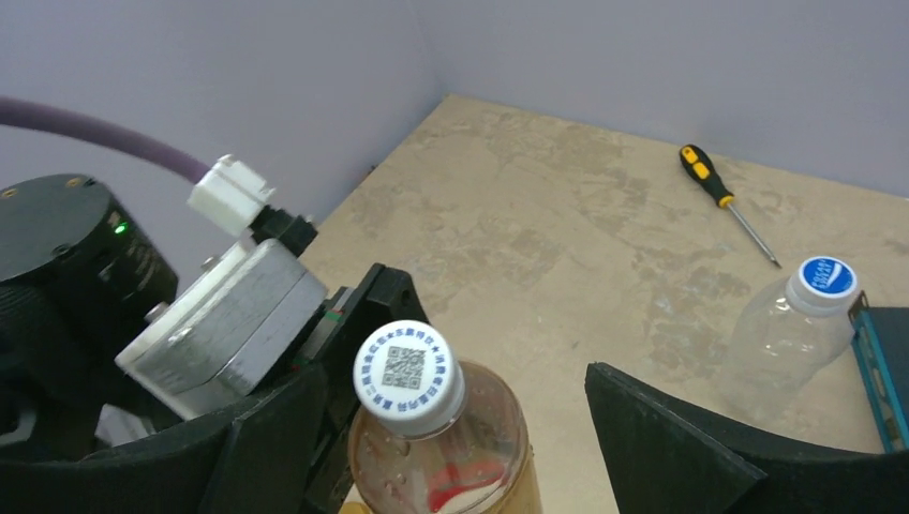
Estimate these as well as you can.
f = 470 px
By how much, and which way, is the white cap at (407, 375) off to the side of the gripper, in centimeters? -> 1.3 centimeters left
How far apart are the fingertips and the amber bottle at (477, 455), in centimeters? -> 2.8 centimeters
